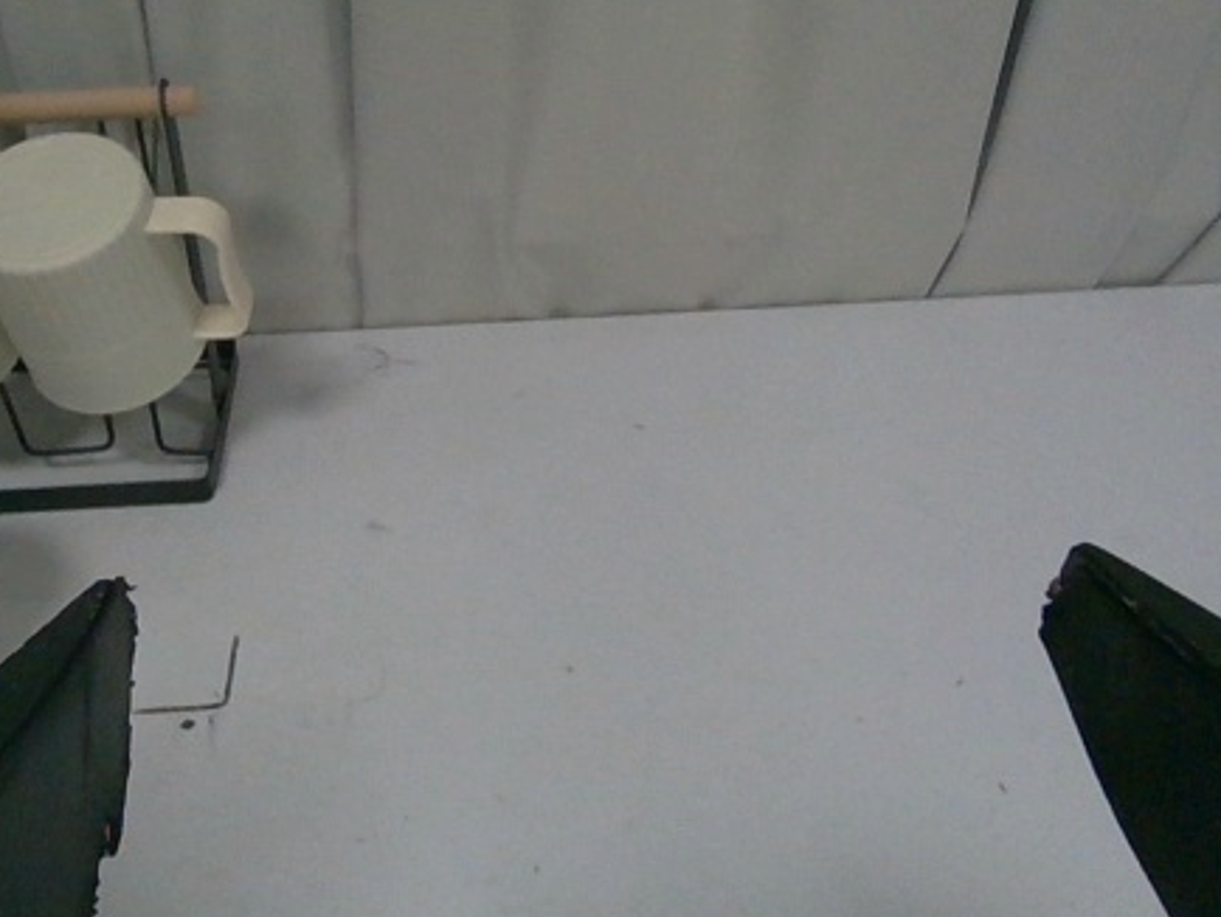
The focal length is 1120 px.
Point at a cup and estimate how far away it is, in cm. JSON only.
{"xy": [63, 229], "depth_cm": 42.1}
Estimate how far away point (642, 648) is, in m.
0.44
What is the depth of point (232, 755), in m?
0.40
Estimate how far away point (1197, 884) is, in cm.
8.3
